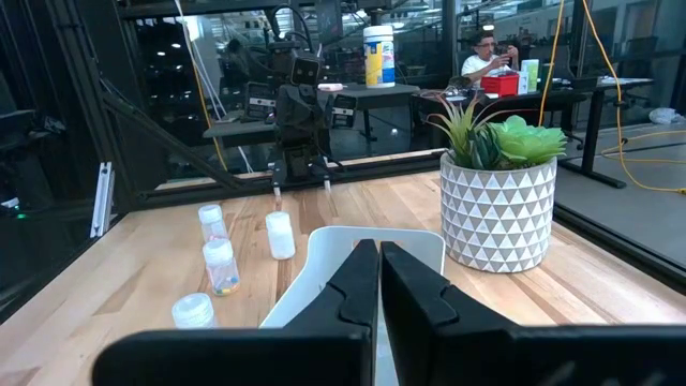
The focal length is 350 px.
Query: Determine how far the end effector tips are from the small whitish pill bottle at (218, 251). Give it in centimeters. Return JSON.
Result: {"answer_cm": 34.2}
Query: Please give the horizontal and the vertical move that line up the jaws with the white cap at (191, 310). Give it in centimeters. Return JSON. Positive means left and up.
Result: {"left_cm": 14.7, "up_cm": -14.3}
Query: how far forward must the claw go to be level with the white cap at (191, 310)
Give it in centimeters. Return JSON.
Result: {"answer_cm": 14.9}
